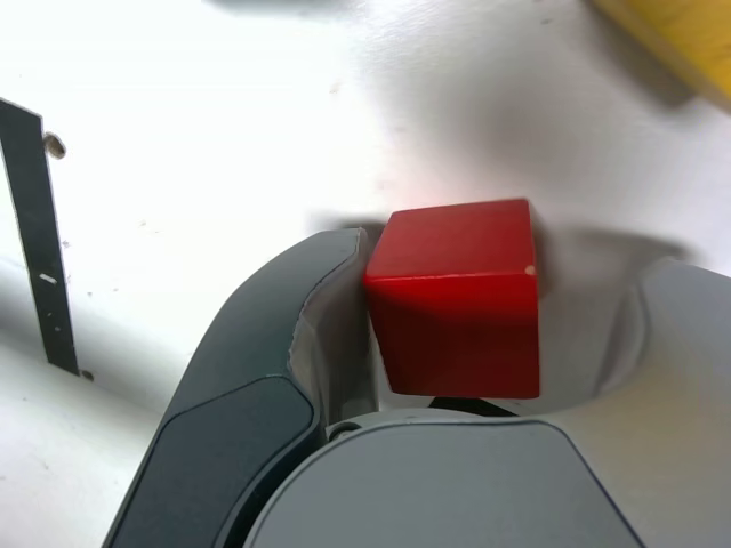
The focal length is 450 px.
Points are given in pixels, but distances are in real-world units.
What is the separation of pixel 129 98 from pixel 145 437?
20.2cm

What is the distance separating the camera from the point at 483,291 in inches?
3.95

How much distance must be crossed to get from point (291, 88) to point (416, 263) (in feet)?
0.207

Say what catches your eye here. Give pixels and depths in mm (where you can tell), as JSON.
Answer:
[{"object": "red cube", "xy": [457, 298], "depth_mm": 103}, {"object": "narrow black strip", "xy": [40, 240], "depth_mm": 190}, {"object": "yellow cube", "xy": [685, 35]}]

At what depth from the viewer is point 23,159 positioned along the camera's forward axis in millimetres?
168

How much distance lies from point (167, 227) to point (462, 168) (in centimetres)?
11.1

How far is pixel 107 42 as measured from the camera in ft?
0.438

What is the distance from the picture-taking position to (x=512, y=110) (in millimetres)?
115

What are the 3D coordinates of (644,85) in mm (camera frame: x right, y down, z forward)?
(67, -45, 104)

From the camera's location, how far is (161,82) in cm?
13.6

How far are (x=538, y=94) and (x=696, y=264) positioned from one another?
2.61 inches

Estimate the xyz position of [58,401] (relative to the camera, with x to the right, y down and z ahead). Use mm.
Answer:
(-183, 76, 266)

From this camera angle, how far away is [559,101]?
11.1cm

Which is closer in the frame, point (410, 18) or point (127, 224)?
point (410, 18)

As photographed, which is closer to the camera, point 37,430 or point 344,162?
point 344,162

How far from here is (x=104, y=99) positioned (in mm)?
145

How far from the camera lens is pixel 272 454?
0.205 ft

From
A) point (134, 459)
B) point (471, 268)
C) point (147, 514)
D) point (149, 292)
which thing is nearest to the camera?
point (147, 514)
